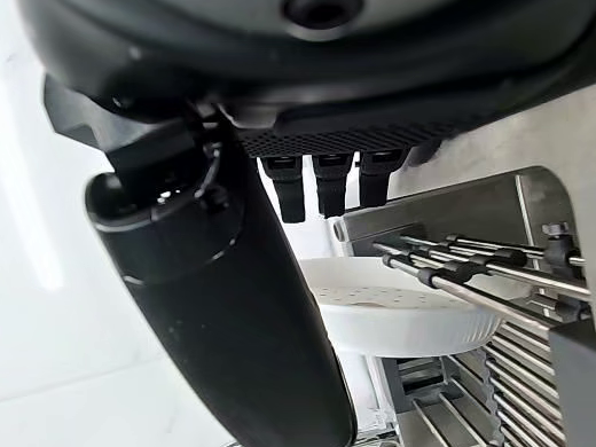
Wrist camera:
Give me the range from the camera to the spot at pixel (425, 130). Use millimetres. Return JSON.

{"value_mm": 68}

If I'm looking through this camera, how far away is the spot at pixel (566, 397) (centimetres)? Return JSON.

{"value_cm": 8.9}

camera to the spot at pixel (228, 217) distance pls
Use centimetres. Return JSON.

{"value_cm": 6.3}

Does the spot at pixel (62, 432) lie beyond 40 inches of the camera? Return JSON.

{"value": false}

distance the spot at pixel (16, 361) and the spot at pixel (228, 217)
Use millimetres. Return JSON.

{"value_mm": 641}

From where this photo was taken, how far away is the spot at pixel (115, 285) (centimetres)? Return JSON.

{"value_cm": 52.7}

